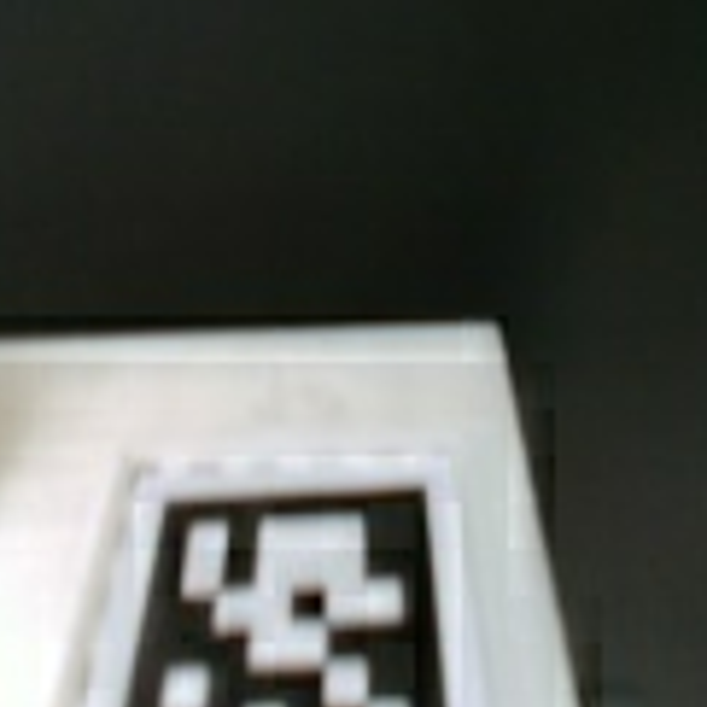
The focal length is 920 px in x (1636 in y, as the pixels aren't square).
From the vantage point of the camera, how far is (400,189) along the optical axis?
104 millimetres

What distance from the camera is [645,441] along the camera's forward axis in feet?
0.358

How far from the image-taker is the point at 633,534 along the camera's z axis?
11.1 centimetres

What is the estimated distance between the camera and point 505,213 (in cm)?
10.4

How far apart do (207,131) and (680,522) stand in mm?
62

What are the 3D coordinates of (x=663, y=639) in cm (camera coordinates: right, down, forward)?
(3.8, 2.0, 11.4)

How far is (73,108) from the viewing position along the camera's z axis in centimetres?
10.2

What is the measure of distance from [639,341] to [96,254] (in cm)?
6.3

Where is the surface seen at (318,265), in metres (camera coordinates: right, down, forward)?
(-0.004, -0.006, 0.105)

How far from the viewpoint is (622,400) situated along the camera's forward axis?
0.108m

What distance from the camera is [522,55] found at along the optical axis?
0.101m

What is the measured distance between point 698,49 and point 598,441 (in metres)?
0.028

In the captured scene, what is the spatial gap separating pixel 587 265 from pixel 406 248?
21 millimetres

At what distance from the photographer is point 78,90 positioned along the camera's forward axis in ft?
0.333

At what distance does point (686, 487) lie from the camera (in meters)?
0.110

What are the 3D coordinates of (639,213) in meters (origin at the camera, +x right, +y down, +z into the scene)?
(0.033, -0.009, 0.104)
